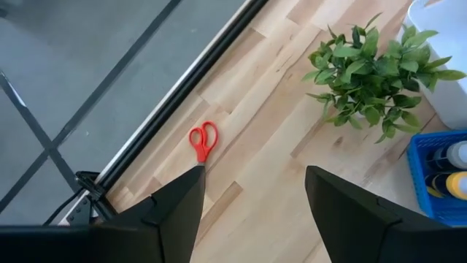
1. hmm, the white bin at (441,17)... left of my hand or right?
Right.
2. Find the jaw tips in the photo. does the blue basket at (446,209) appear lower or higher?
Lower.
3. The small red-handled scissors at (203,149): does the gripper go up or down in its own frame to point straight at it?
Down.
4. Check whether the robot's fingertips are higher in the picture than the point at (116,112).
No.
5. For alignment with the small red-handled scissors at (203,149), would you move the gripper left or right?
Left.
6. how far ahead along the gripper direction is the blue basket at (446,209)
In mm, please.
176 millimeters.
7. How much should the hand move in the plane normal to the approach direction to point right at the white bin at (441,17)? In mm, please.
Right: 309 millimeters, then up: 102 millimeters.
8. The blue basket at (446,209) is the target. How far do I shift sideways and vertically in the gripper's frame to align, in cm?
Right: 28.5 centimeters, then down: 15.5 centimeters.
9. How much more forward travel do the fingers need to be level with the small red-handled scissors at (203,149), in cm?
30.6 centimeters.
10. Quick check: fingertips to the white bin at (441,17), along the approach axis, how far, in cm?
30.8 centimeters.
